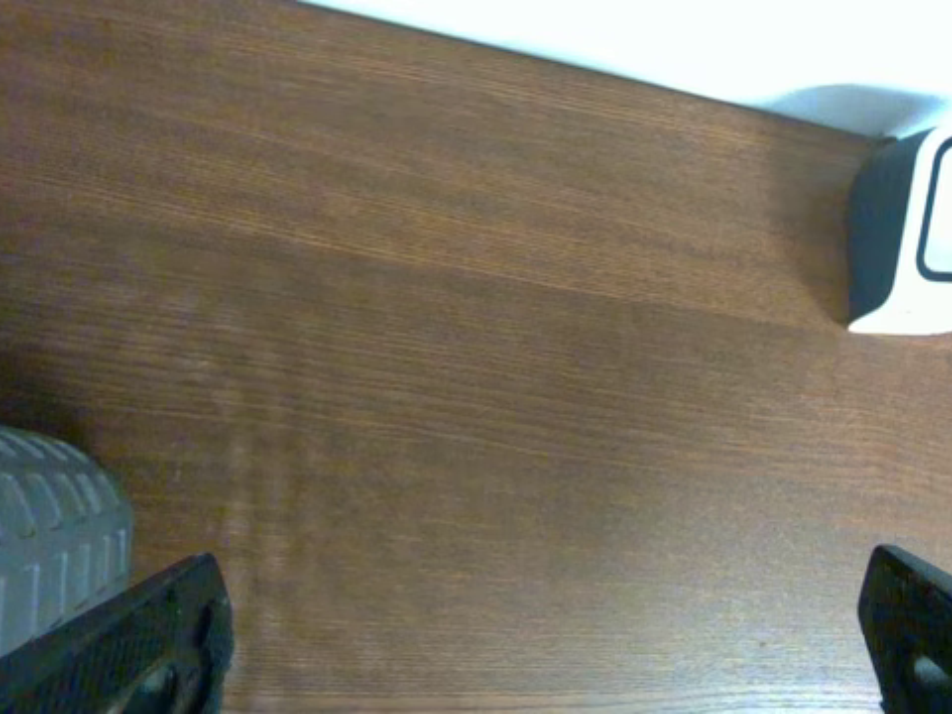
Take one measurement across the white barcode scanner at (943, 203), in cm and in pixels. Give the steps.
Real span ≈ 13.4 cm
Endpoints: (943, 129), (943, 332)
Apparent span = 332 − 129 = 203 px
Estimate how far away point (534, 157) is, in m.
0.416
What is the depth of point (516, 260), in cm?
40.5
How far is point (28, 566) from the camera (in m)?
0.227
